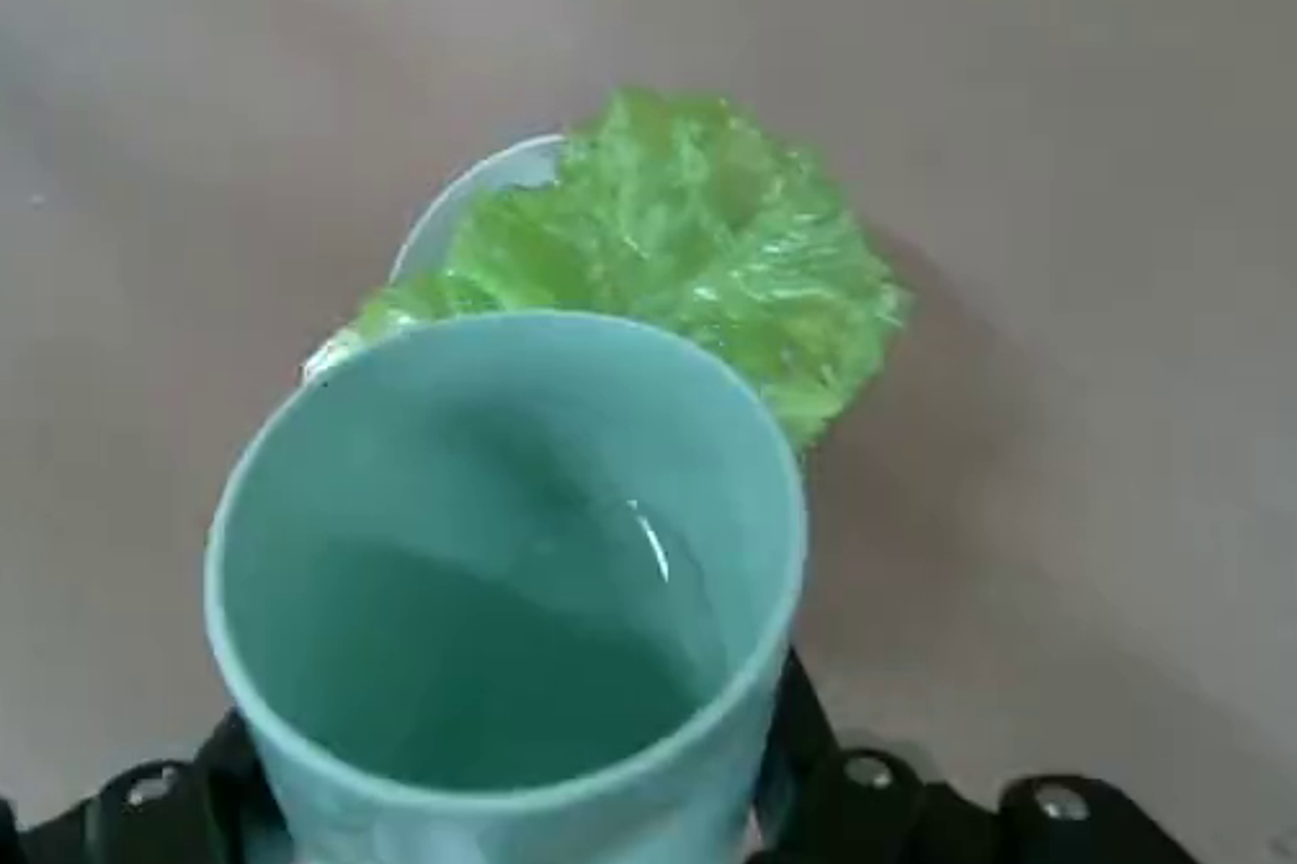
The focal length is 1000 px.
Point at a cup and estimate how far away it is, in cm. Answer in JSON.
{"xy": [506, 548], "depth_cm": 15.3}
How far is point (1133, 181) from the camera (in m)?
0.264
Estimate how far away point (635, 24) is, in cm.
33.8
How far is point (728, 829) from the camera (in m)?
0.114
